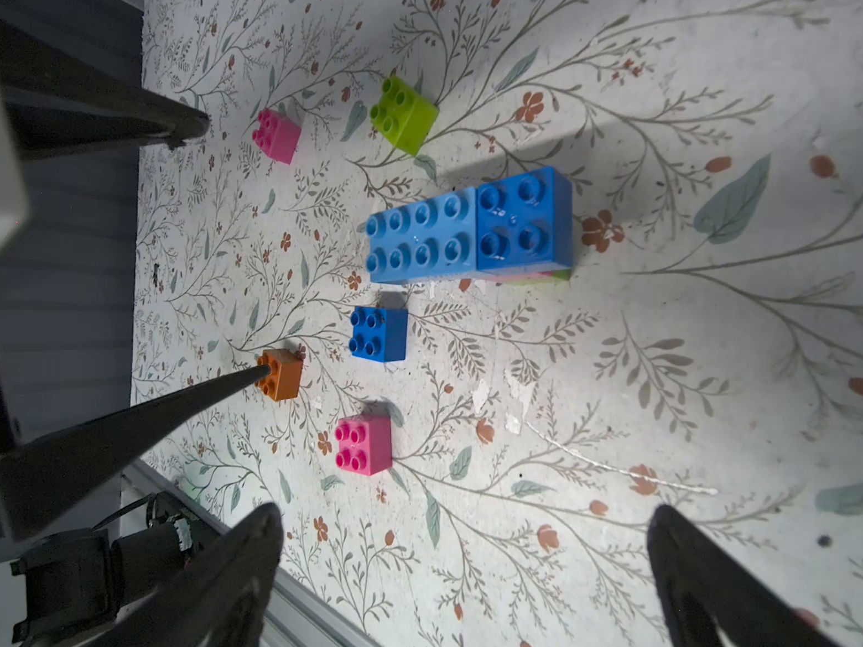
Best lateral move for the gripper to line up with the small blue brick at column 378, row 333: left.
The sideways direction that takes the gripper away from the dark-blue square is left.
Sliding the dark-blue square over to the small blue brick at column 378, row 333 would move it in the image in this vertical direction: down.
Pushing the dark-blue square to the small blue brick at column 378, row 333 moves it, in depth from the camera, farther
